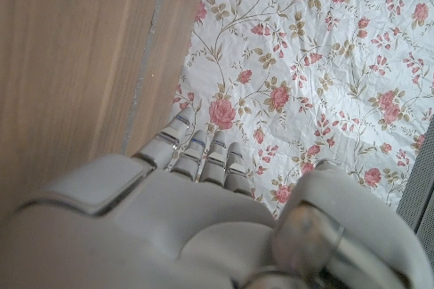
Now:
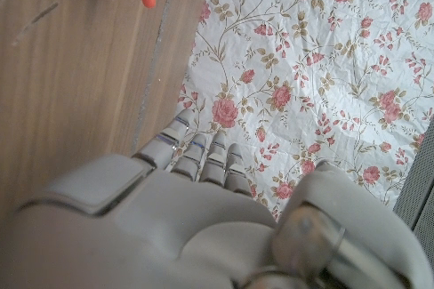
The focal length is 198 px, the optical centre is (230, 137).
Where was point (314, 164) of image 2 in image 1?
[314, 165]
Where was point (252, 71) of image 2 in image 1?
[249, 71]
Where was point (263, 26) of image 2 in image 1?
[260, 26]
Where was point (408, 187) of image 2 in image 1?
[410, 189]
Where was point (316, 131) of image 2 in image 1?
[315, 132]
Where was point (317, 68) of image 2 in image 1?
[315, 69]
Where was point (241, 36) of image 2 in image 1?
[238, 35]
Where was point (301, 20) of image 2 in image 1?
[299, 20]
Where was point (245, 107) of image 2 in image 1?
[242, 108]
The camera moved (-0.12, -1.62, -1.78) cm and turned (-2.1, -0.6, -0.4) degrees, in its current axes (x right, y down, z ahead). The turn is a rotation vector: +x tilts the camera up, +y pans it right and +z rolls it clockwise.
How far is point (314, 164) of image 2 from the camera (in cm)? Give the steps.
In image 1: (314, 165)
Lens distortion: small
Without the rotation = (314, 165) rotated by (2.1, 0.6, 0.4) degrees = (316, 158)
Shift in y = 158 - 164 = -6 px, too small to triangulate
Estimated depth ~ 65.1 cm
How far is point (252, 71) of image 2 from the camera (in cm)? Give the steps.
In image 1: (249, 71)
Lens distortion: small, but non-square pixels can throw off triangulation
Estimated depth ~ 58.5 cm
